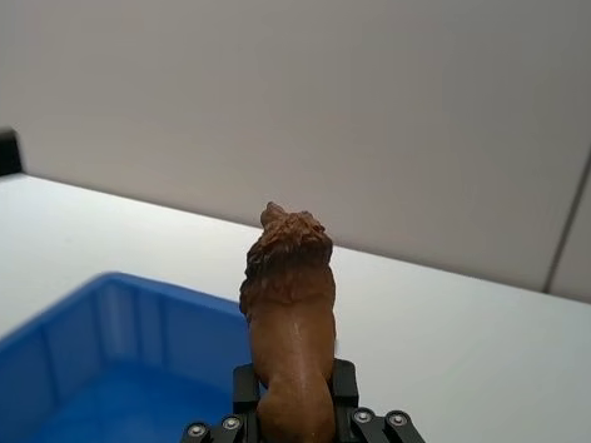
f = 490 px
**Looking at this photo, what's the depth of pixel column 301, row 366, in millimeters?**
around 152 mm

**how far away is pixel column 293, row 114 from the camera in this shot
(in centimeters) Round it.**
around 56 cm

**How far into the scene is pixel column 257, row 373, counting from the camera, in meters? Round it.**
around 0.16 m

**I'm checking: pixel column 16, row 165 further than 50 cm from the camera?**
no

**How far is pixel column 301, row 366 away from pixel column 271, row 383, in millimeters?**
around 11 mm

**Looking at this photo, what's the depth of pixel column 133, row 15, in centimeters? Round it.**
around 59 cm

